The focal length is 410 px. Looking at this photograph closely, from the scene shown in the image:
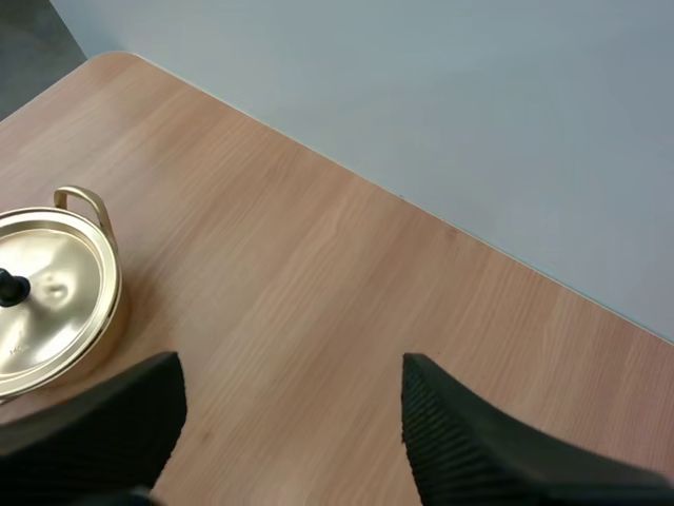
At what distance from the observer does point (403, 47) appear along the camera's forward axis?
323mm

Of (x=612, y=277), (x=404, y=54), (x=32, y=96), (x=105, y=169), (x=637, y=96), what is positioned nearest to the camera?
(x=637, y=96)

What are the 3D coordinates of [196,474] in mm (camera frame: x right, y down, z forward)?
(-125, 190, 353)

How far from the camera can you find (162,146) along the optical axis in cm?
50.8

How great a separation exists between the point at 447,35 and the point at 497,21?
0.038 meters

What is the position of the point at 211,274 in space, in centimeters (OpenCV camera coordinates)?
(-13.7, 1.9, 43.6)

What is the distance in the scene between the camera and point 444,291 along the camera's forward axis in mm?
437

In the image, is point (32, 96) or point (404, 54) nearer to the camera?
point (404, 54)

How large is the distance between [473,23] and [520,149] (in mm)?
109

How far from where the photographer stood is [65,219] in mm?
378

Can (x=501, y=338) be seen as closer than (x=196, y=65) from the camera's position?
Yes

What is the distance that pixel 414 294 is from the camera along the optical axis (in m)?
0.435

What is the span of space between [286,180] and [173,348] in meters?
0.228

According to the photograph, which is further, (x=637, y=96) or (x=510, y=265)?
(x=510, y=265)

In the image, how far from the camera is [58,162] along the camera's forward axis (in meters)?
0.490

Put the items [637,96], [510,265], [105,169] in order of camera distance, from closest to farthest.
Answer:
[637,96]
[510,265]
[105,169]

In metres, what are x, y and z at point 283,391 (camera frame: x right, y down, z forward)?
(-0.053, 0.128, 0.387)

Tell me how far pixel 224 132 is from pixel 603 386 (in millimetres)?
515

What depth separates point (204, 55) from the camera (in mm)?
484

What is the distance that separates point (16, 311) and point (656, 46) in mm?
490

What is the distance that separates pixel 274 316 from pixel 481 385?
0.709ft

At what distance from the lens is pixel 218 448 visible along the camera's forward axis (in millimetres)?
363

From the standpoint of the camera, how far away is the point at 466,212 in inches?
17.41
